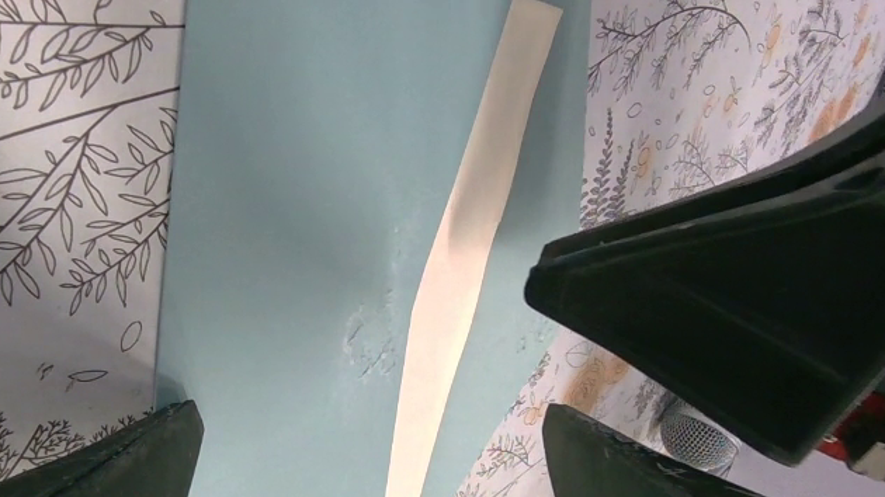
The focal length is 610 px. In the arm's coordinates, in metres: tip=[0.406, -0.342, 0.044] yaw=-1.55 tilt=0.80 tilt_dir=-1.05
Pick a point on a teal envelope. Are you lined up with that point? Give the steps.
Teal envelope: at (333, 82)
Where the gripper would land if lowered straight down: (290, 366)
Offset right in the picture ≈ 0.017 m
Offset up in the picture ≈ 0.073 m
Picture right, in the arm's axes = (cos(yaw), sin(yaw)) = (cos(-1.55), sin(-1.55)) = (0.021, -1.000)
Picture up, in the arm's axes = (-sin(yaw), cos(yaw)) = (1.000, 0.021)
Move = offset right · picture right + offset up · picture up = 0.017 · (0.021, -1.000) + 0.073 · (1.000, 0.021) = (0.073, -0.015) m
Goal = tip + move = (0.406, -0.342) + (0.073, -0.015) = (0.479, -0.357) m
Distance to move = √(0.073² + (-0.015)²) = 0.075 m
Lined up (within 0.02 m)? 0.075 ≥ 0.02, so no
